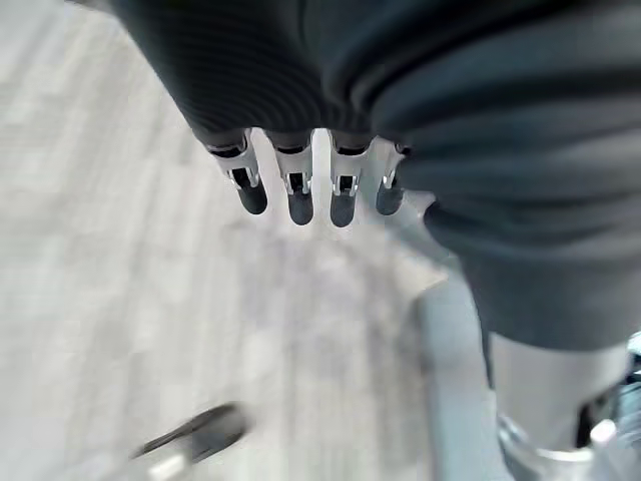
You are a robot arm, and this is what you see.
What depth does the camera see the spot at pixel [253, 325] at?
approx. 597 mm
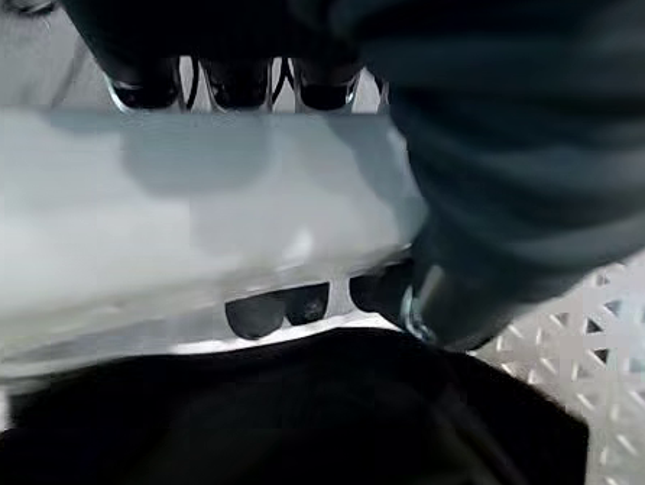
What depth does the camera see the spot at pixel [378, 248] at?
approx. 97 mm
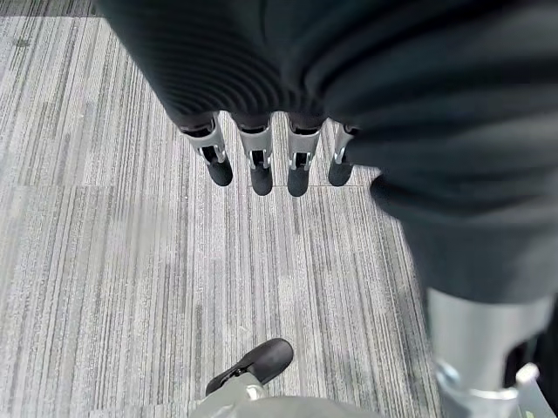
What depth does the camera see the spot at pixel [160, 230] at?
approx. 585 mm
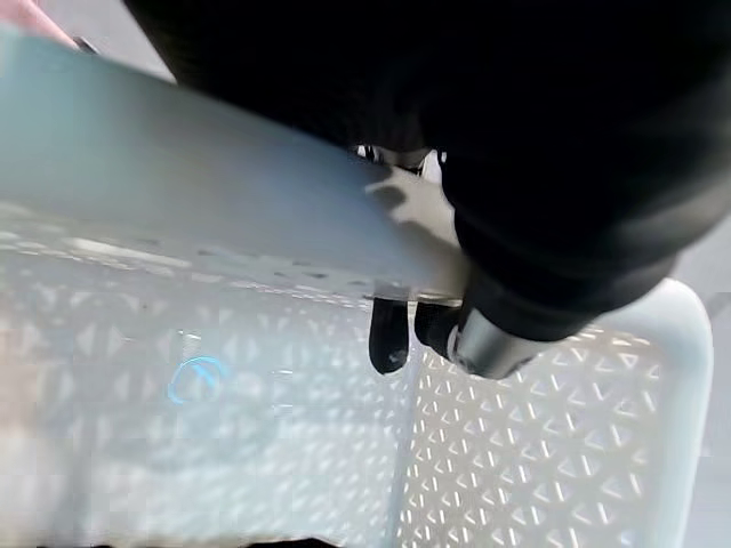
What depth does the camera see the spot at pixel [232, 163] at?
approx. 64 mm
